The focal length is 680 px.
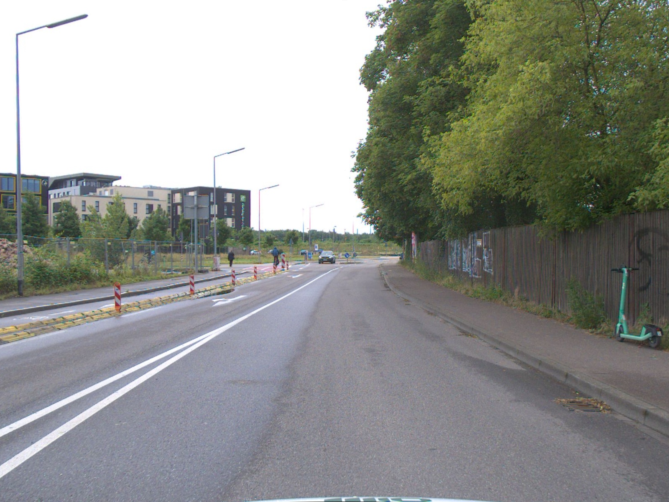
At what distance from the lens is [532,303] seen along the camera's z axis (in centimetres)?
1680

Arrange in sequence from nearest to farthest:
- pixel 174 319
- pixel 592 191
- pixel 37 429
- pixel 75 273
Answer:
pixel 37 429, pixel 592 191, pixel 174 319, pixel 75 273

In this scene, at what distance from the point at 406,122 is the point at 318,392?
16.1 meters

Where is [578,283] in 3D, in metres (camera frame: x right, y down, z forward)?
(5.27, 0.67, 14.52)

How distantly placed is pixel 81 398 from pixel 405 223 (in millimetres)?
25858

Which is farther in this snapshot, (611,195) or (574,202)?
(574,202)

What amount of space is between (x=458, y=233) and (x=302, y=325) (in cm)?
1160

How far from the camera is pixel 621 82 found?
432 inches

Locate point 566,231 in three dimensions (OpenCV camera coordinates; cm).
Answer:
(513, -42, 1486)

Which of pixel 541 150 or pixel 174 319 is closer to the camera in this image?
pixel 541 150

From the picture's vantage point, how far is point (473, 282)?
23.9 m

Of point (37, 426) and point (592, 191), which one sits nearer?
point (37, 426)

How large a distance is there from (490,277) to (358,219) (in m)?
42.1

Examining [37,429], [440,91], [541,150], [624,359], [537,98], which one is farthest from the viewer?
[440,91]

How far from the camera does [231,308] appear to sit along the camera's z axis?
19.1 m

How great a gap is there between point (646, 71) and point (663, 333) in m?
3.88

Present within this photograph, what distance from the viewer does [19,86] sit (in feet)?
73.8

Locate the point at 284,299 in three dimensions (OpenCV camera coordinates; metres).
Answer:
(-1.71, 1.58, 23.10)

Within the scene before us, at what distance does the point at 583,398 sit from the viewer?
24.8 ft

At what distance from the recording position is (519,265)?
61.4ft

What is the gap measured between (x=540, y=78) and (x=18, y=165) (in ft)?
60.4

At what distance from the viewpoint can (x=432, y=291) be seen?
962 inches

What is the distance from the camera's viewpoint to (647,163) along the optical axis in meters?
11.1
